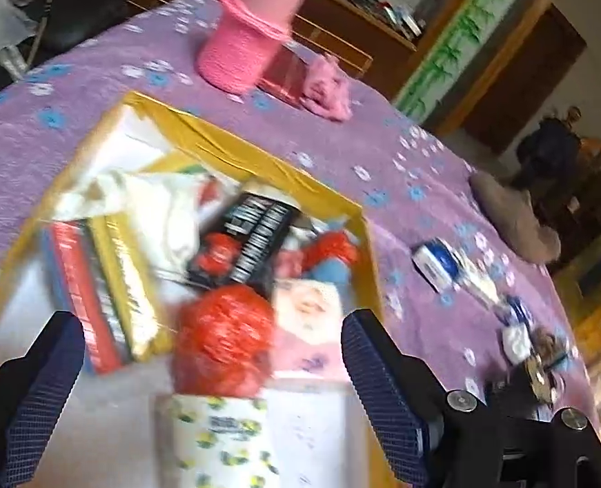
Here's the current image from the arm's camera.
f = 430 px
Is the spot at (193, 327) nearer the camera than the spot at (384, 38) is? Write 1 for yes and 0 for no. 1
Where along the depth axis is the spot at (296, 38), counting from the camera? 1.179 metres
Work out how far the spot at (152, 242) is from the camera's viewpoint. 0.235 metres
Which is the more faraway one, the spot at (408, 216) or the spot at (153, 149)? the spot at (408, 216)
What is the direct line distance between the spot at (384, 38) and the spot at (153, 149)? 1.094 metres
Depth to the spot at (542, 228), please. 0.809 metres
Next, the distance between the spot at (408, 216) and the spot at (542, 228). 0.481 metres
